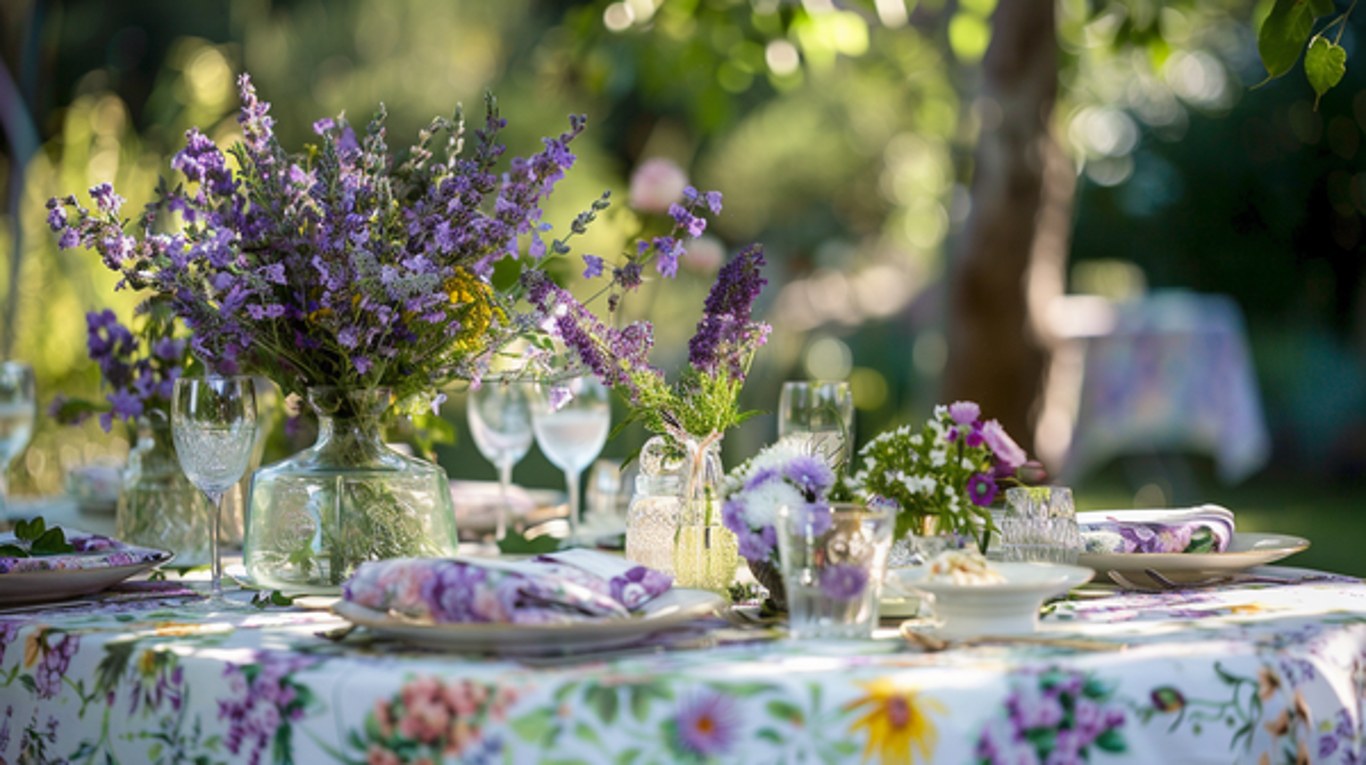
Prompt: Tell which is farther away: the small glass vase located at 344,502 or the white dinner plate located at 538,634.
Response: the small glass vase

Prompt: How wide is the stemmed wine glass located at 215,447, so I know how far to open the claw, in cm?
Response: around 5.8 centimetres

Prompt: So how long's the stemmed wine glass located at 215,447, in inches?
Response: around 6.9 inches

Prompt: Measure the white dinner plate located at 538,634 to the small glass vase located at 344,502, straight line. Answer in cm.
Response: around 34.2 centimetres

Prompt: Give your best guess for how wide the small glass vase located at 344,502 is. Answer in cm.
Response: around 14.5 centimetres

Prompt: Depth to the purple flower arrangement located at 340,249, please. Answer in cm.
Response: around 144.9 centimetres

